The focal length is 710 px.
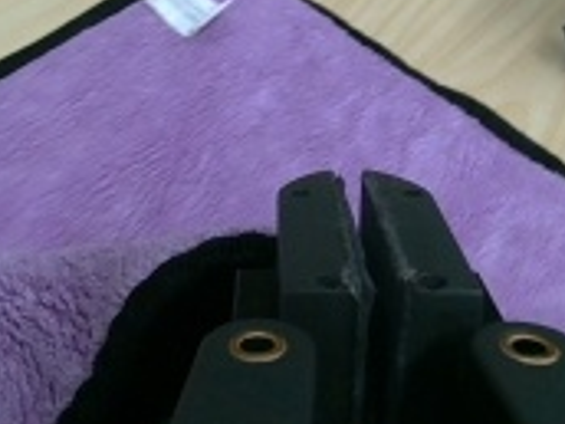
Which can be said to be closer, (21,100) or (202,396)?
(202,396)

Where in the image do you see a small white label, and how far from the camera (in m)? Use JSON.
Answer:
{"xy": [185, 11], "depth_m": 0.251}

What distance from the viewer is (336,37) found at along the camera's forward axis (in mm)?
266

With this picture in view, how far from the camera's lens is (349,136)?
0.790 ft

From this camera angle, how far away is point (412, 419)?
0.081 metres

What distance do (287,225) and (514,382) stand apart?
3.8 centimetres

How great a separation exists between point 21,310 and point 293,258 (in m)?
0.104

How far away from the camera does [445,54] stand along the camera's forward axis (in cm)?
28.6

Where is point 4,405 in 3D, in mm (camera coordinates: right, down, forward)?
(-62, 43, 161)

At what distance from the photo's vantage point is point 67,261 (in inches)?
6.92

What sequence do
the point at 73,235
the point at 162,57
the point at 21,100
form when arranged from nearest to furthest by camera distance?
the point at 73,235 < the point at 21,100 < the point at 162,57

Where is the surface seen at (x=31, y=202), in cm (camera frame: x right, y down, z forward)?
(-7.0, -0.3, 19.8)

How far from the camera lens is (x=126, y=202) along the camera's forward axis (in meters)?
0.205

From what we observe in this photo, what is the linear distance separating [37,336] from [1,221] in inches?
1.61

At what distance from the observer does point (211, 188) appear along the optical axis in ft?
0.709

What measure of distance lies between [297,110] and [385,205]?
0.150m

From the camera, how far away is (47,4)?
245 millimetres

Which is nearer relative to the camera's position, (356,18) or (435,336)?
(435,336)
